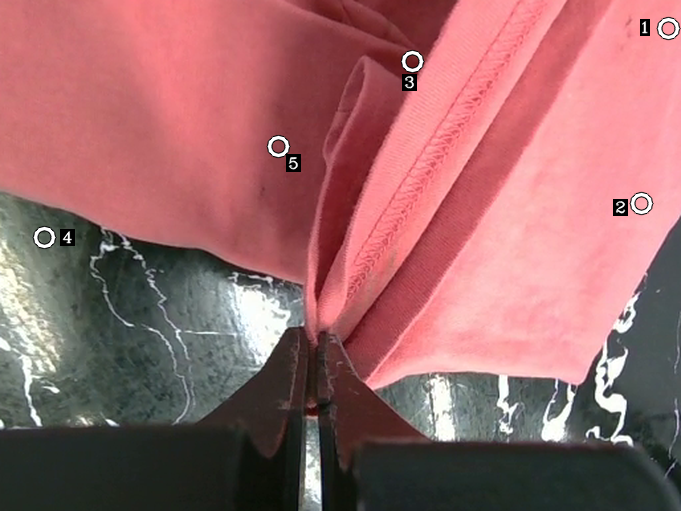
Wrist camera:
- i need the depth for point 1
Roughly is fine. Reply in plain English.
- The distance between the camera and point 1 comes out to 20 centimeters.
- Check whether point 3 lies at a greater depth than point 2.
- No
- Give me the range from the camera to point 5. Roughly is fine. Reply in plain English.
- The range from the camera to point 5 is 17 centimeters.
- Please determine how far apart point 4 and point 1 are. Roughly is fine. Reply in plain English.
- In the real scene, point 4 and point 1 are separated by 24 centimeters, point to point.
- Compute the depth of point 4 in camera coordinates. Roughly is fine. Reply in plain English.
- The camera is separated from point 4 by 16 centimeters.
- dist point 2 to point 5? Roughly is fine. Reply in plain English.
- The actual distance between point 2 and point 5 is close to 17 centimeters.
